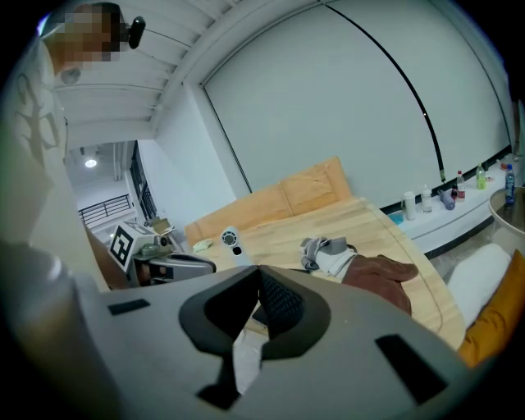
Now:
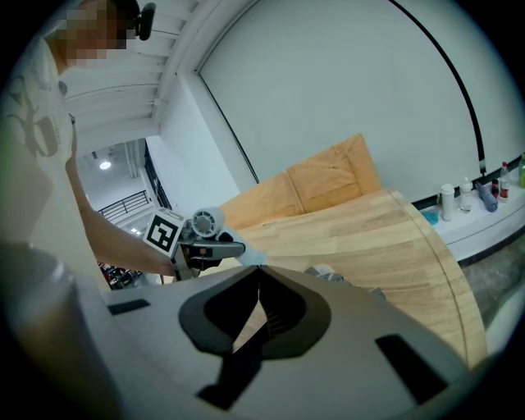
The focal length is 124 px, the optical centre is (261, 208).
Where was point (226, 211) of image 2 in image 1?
[224, 216]
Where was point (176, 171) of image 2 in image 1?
[169, 176]
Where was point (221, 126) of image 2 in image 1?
[221, 139]
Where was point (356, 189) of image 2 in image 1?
[333, 197]
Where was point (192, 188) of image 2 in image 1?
[185, 194]
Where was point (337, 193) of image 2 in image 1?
[319, 199]
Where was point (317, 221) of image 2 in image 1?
[304, 220]
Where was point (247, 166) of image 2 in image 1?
[242, 176]
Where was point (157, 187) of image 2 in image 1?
[141, 192]
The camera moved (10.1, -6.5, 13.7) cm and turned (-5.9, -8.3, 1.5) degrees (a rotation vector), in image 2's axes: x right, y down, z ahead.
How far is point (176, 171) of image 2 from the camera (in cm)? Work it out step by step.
Same point in image 1: (169, 176)
Lens distortion: too large to triangulate
Depth by eye ≈ 163.4 cm
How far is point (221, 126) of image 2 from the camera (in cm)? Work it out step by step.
Same point in image 1: (221, 139)
Lens distortion: too large to triangulate
Depth by eye ≈ 102.3 cm
